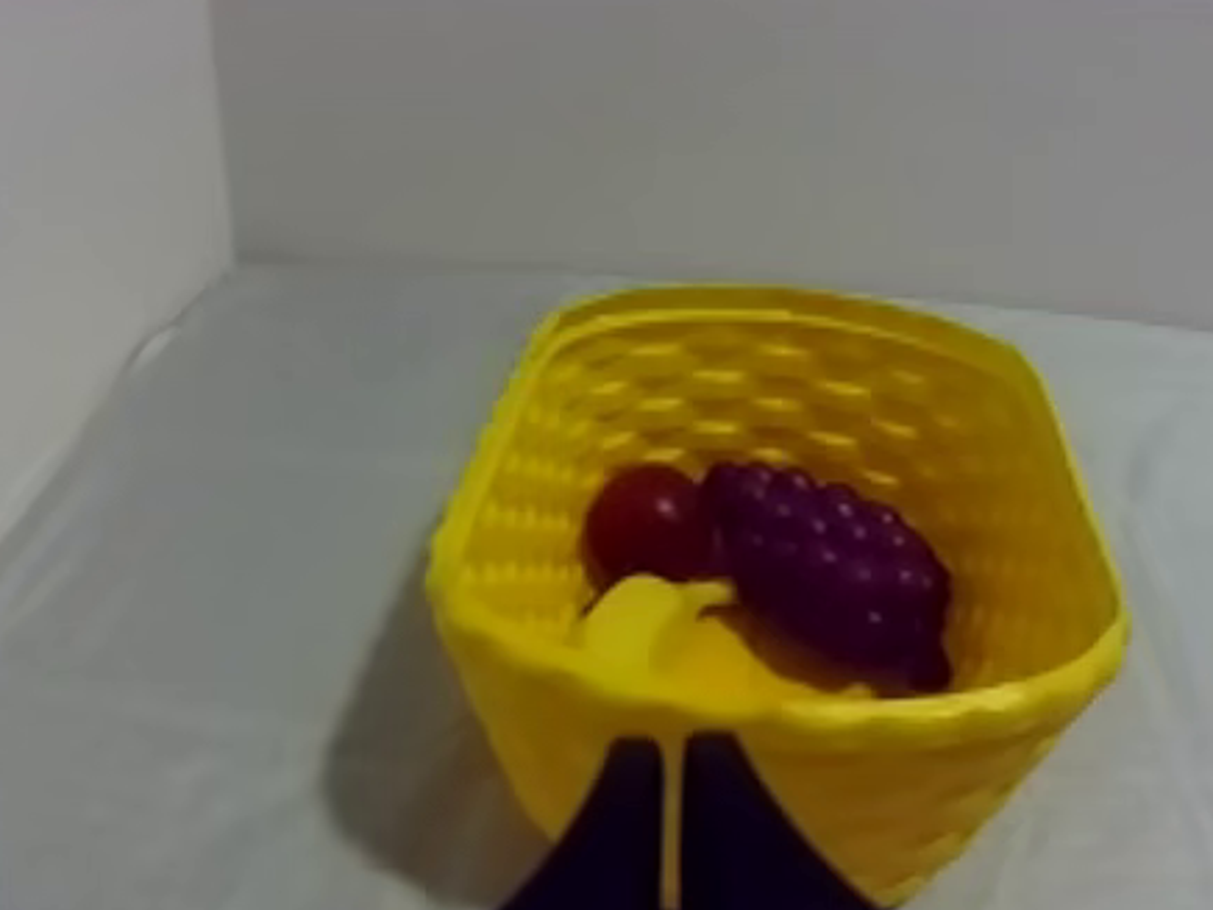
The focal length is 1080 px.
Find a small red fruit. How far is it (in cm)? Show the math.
Position in the image: (649, 513)
Opposite edges: (583, 530), (705, 518)
Size in the image = √((705 - 583)² + (530 - 518)²) = 123 px
Actual size ≈ 4.7 cm
Depth = focal length × actual size / size in the image = 1080 × 4.7 / 123 = 41.3 cm
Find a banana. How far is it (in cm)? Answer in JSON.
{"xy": [660, 630], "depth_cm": 38.2}
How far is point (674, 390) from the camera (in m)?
0.43
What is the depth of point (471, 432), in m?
0.53
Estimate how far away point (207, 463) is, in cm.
51.6
